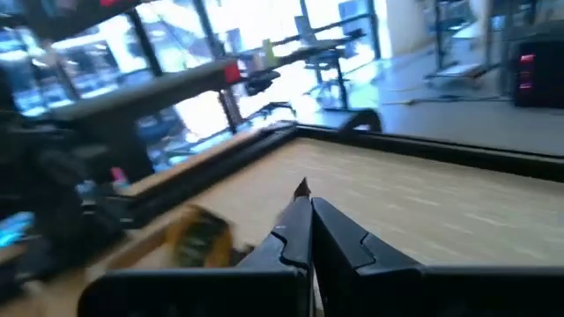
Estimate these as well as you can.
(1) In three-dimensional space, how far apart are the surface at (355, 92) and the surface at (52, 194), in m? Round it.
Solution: ~3.72 meters
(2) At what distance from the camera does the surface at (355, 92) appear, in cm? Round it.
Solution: ~374 centimeters
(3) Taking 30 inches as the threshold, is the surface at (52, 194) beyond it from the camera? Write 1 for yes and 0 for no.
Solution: 0
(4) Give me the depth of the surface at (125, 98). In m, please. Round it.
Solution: ~0.67 meters
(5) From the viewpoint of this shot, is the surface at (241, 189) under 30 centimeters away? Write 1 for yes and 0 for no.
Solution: 0
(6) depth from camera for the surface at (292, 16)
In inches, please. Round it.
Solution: ~148 inches
